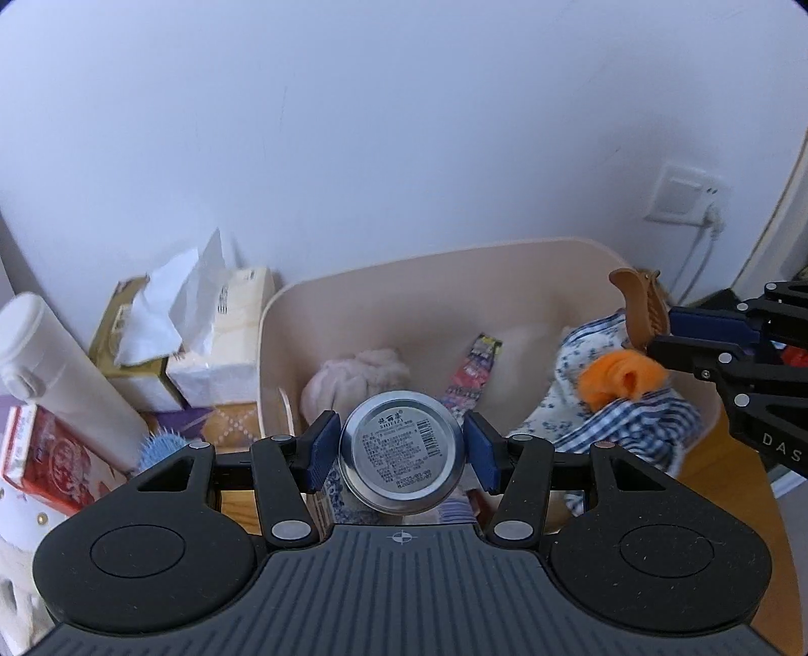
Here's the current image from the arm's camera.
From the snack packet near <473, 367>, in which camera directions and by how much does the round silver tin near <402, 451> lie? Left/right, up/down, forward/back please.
Left: 6.2 cm, then down: 1.2 cm, then back: 19.8 cm
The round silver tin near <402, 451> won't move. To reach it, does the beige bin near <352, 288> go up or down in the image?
Down
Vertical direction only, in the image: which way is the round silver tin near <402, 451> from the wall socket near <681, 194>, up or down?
Down
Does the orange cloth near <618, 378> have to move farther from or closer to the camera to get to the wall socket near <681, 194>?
Farther
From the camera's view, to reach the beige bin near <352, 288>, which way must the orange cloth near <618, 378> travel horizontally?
Left
